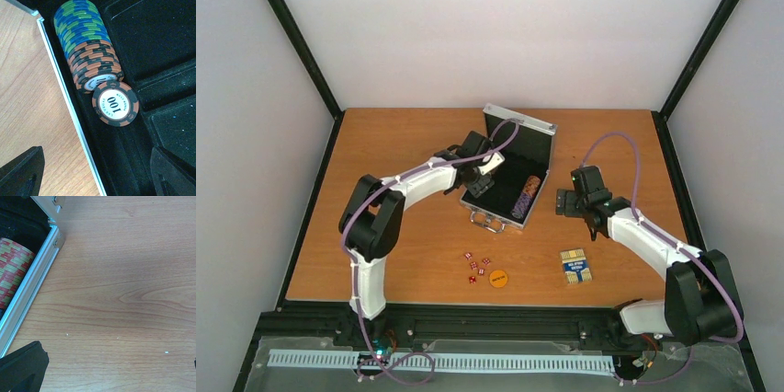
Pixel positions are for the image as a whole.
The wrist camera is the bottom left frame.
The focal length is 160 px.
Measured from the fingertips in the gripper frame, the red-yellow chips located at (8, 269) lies 11.5 centimetres to the left, 2.4 centimetres up and 8.3 centimetres forward.
